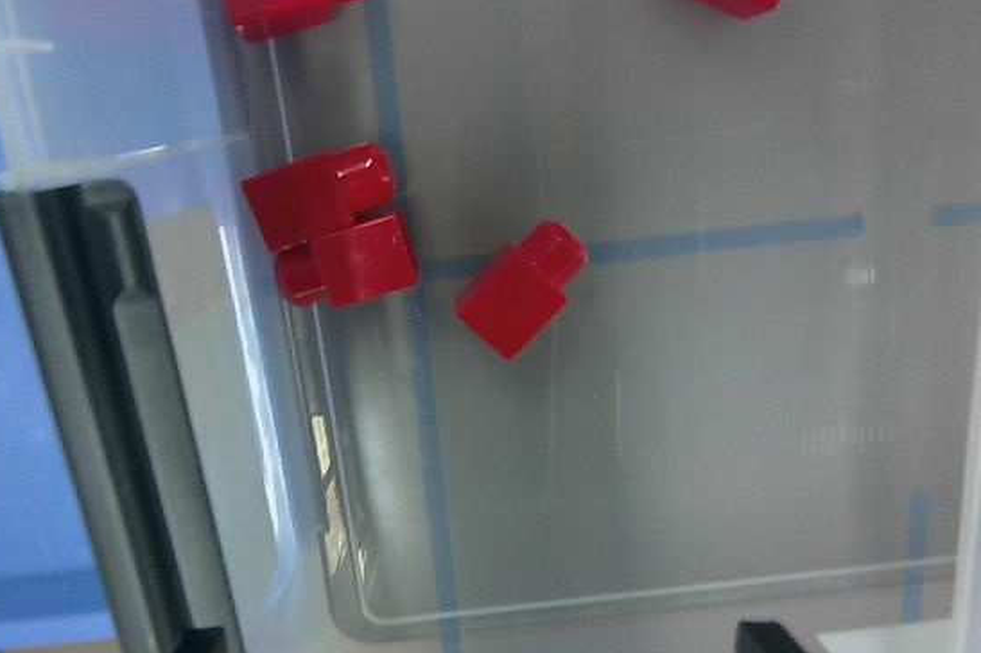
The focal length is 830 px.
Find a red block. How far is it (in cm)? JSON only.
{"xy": [508, 304], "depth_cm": 34.4}
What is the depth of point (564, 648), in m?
0.43
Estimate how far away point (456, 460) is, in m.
0.40
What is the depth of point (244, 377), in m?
0.33
